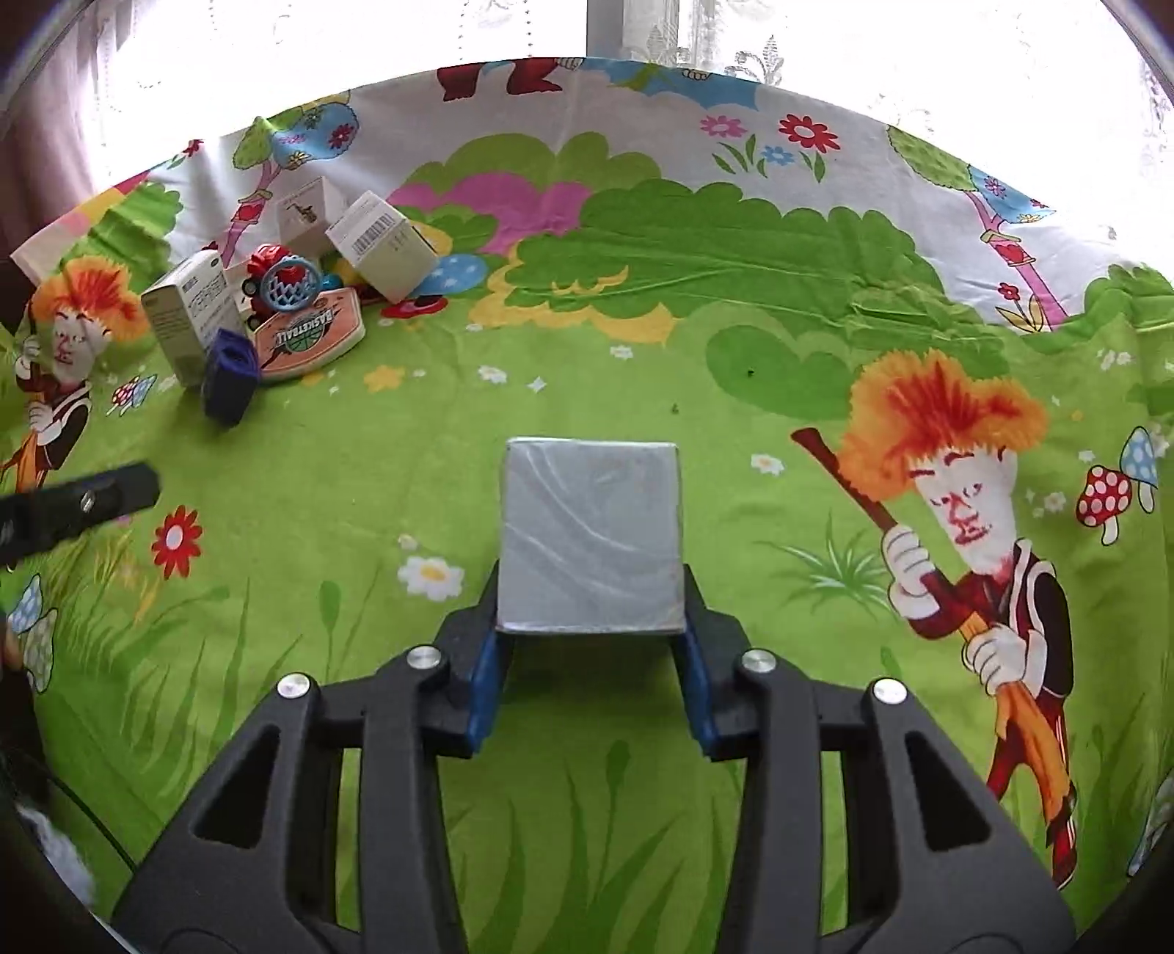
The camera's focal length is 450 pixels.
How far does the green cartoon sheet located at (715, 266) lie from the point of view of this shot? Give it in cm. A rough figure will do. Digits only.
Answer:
22
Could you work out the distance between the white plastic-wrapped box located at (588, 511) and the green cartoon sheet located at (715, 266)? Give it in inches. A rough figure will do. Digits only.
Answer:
7
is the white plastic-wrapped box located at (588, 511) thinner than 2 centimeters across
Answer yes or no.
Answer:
No.
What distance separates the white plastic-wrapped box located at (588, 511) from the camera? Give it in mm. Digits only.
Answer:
96
